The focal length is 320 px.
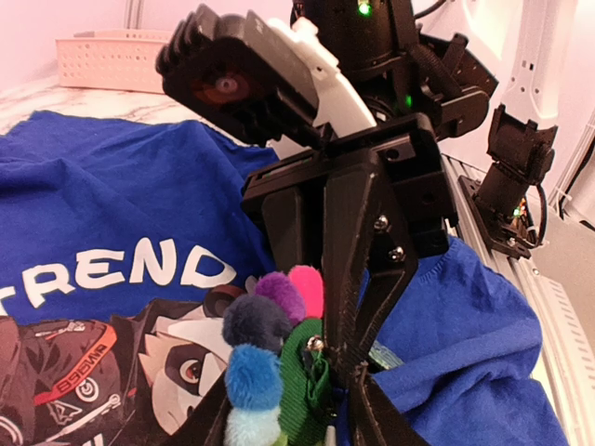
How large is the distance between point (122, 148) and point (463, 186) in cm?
43.9

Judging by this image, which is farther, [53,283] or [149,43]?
[149,43]

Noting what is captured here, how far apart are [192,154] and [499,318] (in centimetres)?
27.3

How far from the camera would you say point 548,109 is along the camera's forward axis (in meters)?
0.262

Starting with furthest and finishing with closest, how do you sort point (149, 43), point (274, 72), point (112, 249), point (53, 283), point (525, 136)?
point (149, 43)
point (525, 136)
point (112, 249)
point (53, 283)
point (274, 72)

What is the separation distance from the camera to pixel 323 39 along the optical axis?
0.523ft

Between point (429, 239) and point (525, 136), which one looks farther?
point (525, 136)

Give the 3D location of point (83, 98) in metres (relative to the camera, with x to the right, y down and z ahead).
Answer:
(-0.308, -0.175, 0.367)

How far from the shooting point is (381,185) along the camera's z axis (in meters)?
0.122

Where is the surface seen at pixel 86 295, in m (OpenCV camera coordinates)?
(-0.109, 0.040, 0.138)

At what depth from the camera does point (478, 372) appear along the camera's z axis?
12.6 cm

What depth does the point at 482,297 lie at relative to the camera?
19.0cm

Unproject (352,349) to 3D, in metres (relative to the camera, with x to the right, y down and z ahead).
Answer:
(0.020, 0.046, 0.103)

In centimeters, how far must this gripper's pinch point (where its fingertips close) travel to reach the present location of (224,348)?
5.6

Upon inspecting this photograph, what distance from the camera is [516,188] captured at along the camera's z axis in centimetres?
33.5

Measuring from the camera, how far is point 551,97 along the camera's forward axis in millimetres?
253

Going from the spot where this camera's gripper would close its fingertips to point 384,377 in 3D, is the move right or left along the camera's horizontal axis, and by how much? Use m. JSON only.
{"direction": "right", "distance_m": 0.036}

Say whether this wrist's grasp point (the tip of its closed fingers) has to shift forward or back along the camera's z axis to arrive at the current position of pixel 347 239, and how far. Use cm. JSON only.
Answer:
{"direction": "forward", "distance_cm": 1.8}

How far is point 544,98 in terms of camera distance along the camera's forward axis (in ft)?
0.835

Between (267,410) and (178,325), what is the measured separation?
92 mm

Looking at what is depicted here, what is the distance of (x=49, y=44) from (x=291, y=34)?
0.608 metres

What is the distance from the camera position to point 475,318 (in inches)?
7.05

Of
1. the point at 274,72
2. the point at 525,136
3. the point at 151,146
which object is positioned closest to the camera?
the point at 274,72

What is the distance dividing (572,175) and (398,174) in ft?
2.111

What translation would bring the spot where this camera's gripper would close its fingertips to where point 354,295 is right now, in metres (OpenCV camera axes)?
(0.020, -0.025, 0.015)

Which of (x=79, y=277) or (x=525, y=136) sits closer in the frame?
(x=79, y=277)
